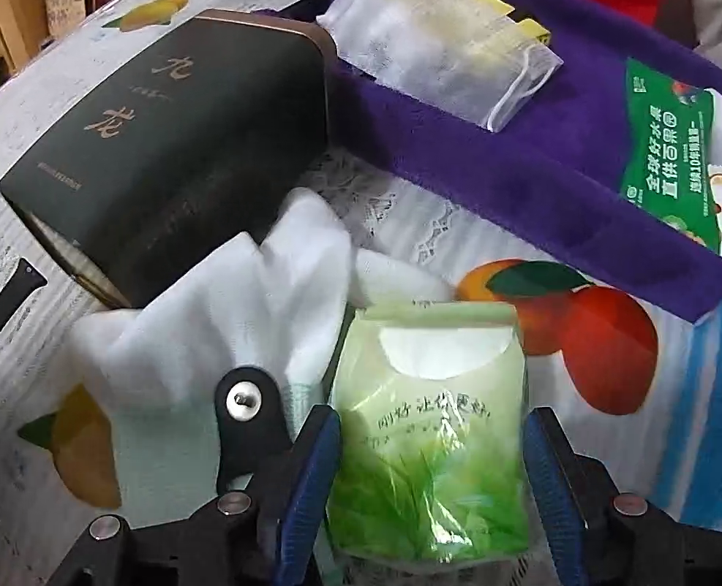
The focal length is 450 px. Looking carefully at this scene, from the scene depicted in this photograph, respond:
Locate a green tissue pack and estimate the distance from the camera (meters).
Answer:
(431,441), 0.111 meters

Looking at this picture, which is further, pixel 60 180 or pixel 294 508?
pixel 60 180

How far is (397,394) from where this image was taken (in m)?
0.117

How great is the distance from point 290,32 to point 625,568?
0.188 m

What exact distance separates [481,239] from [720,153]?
0.510 feet

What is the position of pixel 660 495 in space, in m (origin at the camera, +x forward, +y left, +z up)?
(0.113, -0.097, -0.068)

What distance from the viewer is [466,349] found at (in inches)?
4.79

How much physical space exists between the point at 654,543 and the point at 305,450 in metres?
0.075

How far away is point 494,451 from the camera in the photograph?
0.359 feet

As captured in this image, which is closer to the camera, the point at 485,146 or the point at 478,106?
the point at 485,146

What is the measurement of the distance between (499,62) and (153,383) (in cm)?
20.9

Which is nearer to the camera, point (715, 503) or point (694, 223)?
point (715, 503)

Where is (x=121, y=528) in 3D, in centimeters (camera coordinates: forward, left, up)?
(6.9, 4.8, -4.4)

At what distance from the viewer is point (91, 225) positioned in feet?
0.348

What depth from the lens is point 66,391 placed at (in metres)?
0.145

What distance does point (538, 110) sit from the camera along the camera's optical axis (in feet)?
0.691

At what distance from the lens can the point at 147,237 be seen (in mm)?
118

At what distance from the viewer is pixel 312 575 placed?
0.105 metres
